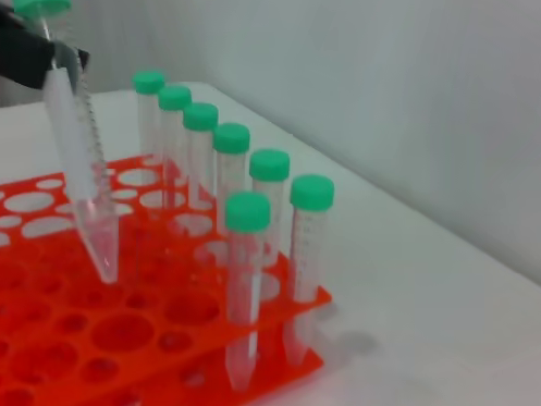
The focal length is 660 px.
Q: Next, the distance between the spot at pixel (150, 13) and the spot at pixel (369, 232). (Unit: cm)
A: ~51.1 cm
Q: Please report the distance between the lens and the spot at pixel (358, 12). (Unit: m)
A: Looks like 0.573 m.
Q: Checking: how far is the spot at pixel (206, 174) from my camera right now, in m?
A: That's 0.419 m.
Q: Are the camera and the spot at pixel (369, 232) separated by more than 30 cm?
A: Yes
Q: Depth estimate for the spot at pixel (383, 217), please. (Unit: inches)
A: Close to 21.9 in.
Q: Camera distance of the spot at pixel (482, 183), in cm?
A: 51.2 cm, roughly.
